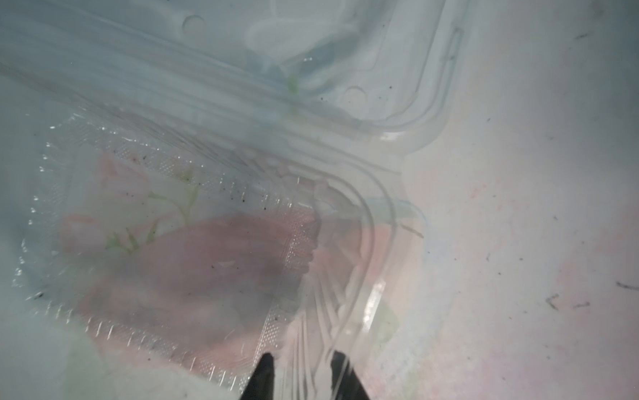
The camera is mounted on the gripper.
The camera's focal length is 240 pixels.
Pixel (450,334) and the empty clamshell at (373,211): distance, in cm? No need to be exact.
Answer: 7 cm.
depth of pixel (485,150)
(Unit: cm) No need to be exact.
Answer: 11 cm.
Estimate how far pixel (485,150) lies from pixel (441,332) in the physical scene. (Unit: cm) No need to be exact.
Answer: 8 cm.
